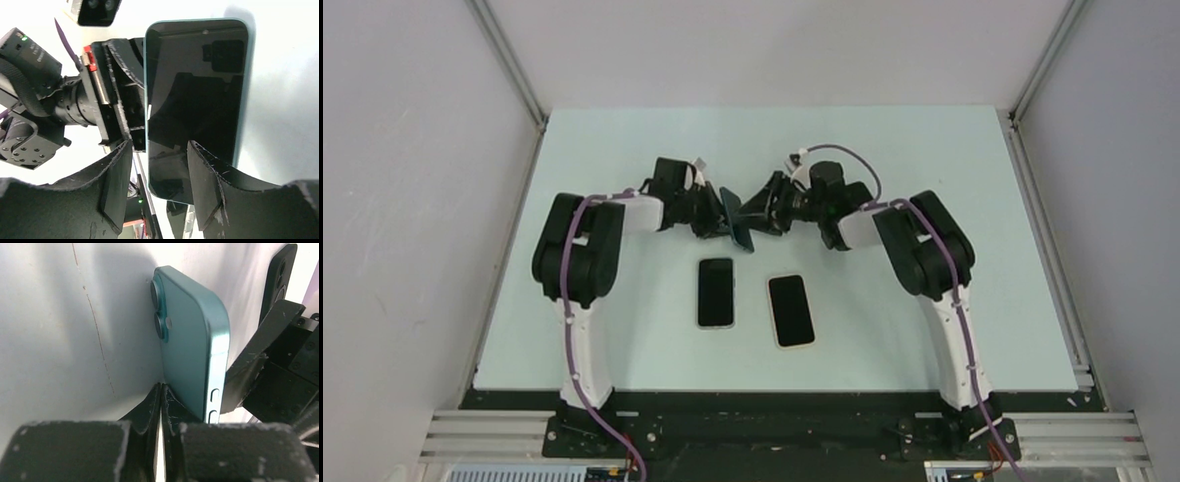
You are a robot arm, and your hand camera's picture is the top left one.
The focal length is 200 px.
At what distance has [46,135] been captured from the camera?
22.8cm

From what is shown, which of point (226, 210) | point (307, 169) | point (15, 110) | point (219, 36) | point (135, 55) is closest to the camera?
point (226, 210)

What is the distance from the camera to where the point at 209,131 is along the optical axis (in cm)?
14.4

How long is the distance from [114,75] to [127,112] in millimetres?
33

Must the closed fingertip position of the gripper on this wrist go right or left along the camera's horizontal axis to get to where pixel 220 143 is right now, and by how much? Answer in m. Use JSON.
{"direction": "right", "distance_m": 0.045}

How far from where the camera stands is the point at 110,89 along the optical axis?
166 millimetres

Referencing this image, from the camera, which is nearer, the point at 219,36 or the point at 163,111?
the point at 219,36

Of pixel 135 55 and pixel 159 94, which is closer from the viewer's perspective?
pixel 159 94

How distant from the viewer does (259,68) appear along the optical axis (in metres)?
0.12

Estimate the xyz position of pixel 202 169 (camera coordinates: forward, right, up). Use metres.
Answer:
(0.094, 0.020, -0.023)

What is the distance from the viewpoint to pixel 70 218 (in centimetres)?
5.5

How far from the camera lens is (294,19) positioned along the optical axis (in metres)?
0.10

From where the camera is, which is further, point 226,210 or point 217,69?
point 217,69

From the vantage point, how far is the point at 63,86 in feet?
0.71

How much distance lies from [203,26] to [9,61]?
0.17 m

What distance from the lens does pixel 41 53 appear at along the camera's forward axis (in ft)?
0.62

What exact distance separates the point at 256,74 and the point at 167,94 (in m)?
0.06

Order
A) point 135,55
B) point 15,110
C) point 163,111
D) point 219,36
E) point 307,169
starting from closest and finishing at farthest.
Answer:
point 307,169 → point 219,36 → point 163,111 → point 135,55 → point 15,110

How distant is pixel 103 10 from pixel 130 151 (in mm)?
134

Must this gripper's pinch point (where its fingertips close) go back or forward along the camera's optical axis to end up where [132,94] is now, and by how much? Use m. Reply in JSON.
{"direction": "forward", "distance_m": 0.025}

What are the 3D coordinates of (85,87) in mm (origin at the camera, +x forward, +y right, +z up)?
(170, -66, 29)

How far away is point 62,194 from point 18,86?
188 mm

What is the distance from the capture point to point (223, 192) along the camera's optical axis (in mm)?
63

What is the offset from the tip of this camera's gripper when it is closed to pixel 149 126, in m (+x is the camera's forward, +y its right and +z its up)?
(0.002, -0.008, 0.013)

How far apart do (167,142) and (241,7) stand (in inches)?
4.24

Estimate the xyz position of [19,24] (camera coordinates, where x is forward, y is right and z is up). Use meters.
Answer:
(0.523, -0.386, 0.262)

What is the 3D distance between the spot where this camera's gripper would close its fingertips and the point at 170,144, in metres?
0.008
